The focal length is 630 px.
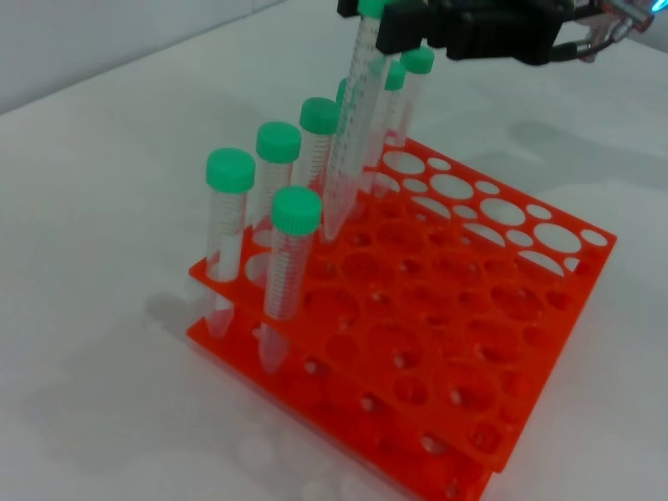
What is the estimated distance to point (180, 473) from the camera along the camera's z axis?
11.05 inches

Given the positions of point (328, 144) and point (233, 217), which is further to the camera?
point (328, 144)

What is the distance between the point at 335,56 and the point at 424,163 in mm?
253

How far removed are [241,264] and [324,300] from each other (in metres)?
0.044

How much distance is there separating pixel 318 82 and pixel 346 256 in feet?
1.006

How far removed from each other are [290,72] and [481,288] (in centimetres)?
34.3

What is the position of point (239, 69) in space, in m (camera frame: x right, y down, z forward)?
(-0.080, -0.169, 0.586)

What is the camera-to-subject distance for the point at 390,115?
39.5 cm

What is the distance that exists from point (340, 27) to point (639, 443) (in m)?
0.529

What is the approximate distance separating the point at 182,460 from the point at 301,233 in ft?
0.396

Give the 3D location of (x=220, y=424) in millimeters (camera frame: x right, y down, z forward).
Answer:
(-50, 81, 302)

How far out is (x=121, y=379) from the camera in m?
0.312

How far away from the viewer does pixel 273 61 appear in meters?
0.613

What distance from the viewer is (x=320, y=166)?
1.090 feet

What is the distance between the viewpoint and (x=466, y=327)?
0.320m

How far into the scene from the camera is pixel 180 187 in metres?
0.437

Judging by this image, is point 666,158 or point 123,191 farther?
point 666,158

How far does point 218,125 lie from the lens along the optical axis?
506 millimetres

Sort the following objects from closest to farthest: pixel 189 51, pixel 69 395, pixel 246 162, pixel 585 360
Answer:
pixel 246 162 → pixel 69 395 → pixel 585 360 → pixel 189 51

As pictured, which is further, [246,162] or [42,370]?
[42,370]

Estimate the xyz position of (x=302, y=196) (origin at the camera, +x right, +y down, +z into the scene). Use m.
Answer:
(-0.009, -0.022, 0.245)

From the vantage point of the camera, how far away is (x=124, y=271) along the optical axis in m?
0.366

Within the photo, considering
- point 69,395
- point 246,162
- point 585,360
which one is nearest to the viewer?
point 246,162
